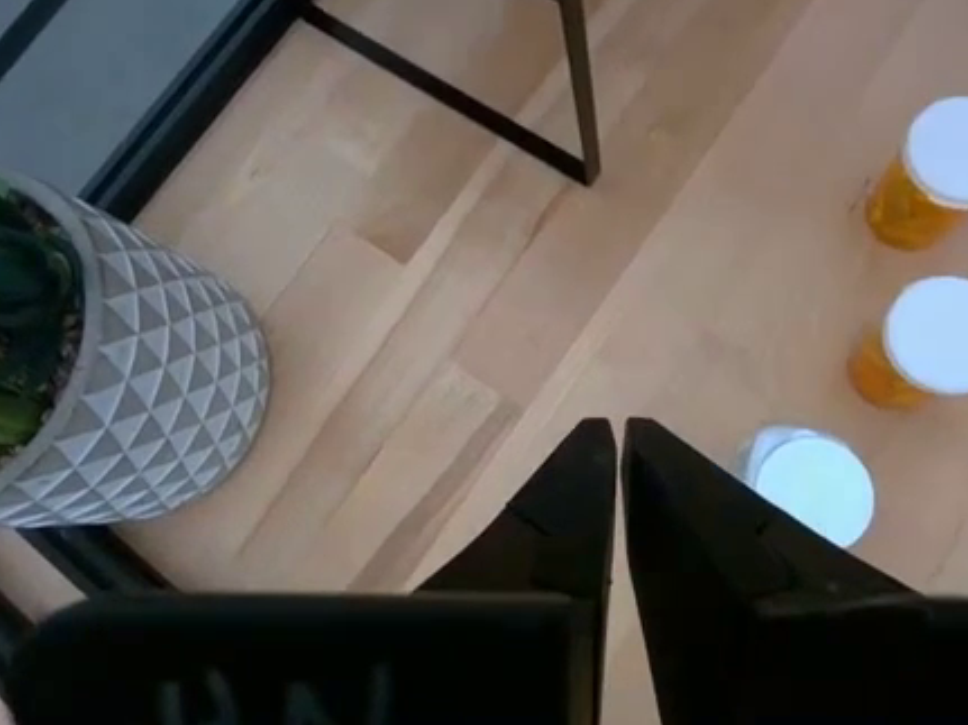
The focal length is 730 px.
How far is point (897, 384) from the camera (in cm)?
29.7
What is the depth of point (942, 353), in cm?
26.5
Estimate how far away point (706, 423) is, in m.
0.330
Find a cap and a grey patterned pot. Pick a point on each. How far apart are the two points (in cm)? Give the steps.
Cap: pixel (951, 333), depth ≈ 26.6 cm
Grey patterned pot: pixel (142, 441), depth ≈ 27.1 cm
Offset across the image ≈ 30.3 cm
Depth offset = 27.1 - 26.6 = 0.5 cm
Straight-line distance = √(offset across the image² + depth offset²) = √(30.3² + 0.5²) = 30.3 cm
